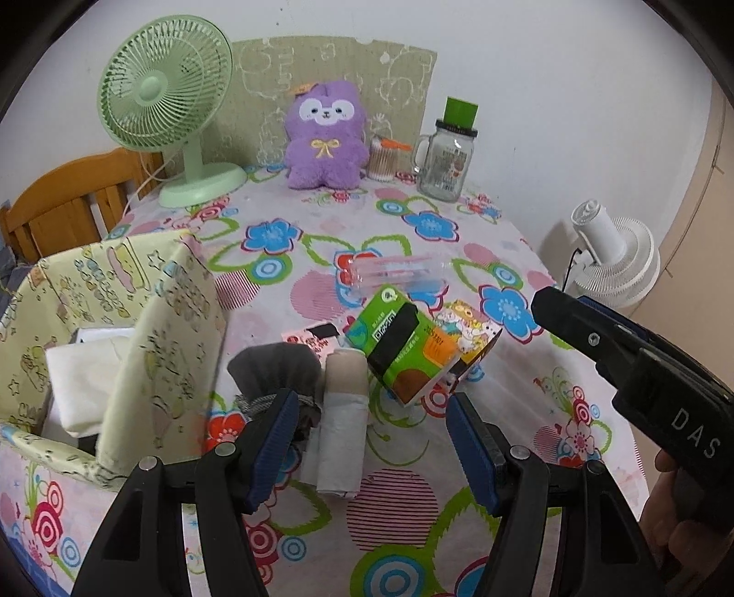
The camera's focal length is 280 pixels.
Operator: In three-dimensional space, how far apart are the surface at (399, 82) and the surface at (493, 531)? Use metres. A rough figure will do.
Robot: That's roughly 0.64 m.
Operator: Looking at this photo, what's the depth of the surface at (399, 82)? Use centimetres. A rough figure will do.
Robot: Looks like 39 cm.
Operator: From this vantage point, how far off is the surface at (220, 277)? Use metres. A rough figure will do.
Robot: Looks like 0.26 m.
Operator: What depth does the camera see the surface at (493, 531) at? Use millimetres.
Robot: Somewhere near 135 mm.
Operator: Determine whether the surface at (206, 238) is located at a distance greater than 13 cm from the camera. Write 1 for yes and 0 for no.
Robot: 1
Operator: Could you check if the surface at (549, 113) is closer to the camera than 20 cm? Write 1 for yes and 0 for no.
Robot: 0
